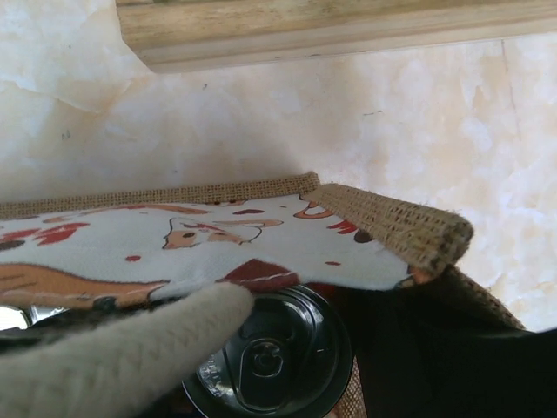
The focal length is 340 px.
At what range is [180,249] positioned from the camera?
8.9cm

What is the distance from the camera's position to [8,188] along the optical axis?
199 millimetres

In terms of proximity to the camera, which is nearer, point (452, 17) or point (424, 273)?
point (424, 273)

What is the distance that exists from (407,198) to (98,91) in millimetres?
201

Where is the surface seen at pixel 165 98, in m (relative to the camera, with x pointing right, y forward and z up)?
(-0.067, 0.202, 0.067)

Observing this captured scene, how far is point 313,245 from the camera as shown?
0.317 ft

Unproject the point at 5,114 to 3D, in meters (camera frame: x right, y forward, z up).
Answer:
(-0.157, 0.194, 0.056)

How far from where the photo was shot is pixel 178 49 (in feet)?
0.531

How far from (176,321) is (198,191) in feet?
0.504

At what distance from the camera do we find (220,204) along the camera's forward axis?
20.4 centimetres

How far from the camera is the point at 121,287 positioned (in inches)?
2.94

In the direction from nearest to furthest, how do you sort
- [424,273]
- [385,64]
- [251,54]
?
[424,273], [251,54], [385,64]

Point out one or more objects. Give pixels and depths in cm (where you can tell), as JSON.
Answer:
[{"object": "white handle", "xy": [104, 361]}, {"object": "printed bag wall", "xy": [174, 240], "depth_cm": 9.7}]

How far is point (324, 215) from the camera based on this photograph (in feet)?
0.453

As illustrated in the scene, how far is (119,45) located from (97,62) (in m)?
0.016

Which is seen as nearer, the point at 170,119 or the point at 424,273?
the point at 424,273

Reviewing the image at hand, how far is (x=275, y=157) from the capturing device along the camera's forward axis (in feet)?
0.696

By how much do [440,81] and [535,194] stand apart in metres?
0.104
